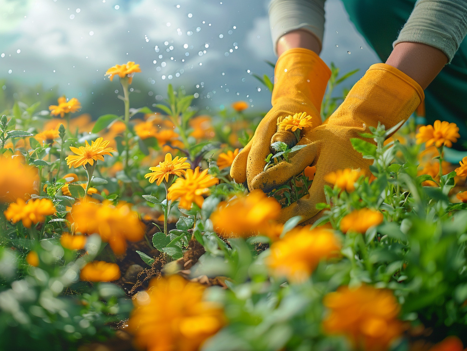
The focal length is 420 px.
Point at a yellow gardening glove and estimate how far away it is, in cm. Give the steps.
Location: (337, 134)
Opposite edges: (279, 218), (406, 74)
Span in the image = √((406 − 279)² + (218 − 74)²) = 192 px
Actual span ≈ 23.4 cm
Distance = focal length × actual span ÷ span in the image = 420 × 23.4 ÷ 192 = 51.2 cm
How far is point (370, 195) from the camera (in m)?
0.313
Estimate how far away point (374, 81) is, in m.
0.523
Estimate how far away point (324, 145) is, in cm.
49.2
